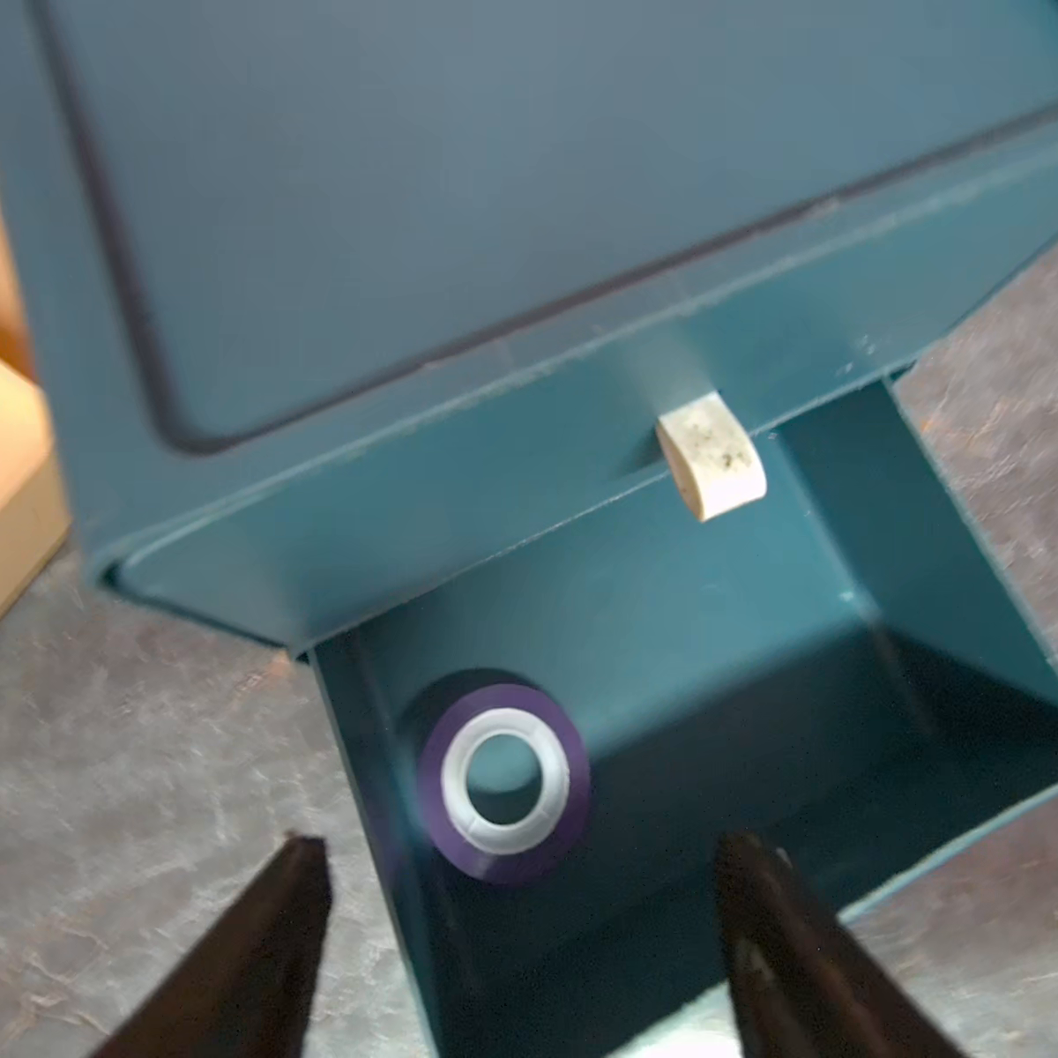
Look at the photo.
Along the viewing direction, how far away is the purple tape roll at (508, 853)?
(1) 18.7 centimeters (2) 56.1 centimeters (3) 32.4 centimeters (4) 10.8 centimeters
(1)
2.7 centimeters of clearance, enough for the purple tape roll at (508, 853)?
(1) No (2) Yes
(1)
